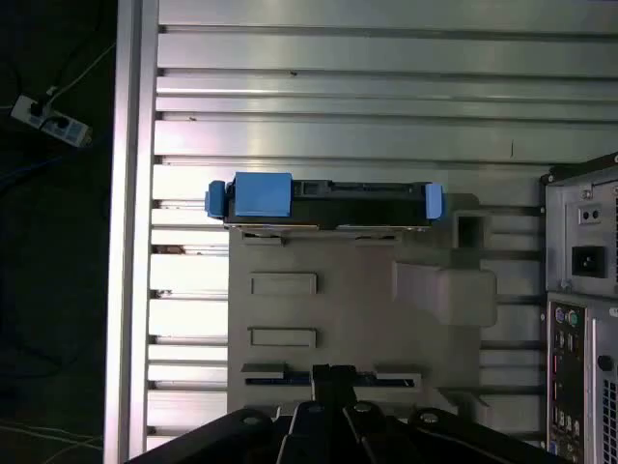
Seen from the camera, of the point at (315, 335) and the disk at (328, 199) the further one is the point at (315, 335).
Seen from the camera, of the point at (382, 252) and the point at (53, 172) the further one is the point at (53, 172).
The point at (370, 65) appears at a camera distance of 13.5 inches.
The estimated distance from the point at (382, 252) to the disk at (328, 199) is 6.2 inches.
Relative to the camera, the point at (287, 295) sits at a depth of 12.9 inches.
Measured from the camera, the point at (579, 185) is 12.3 inches away.
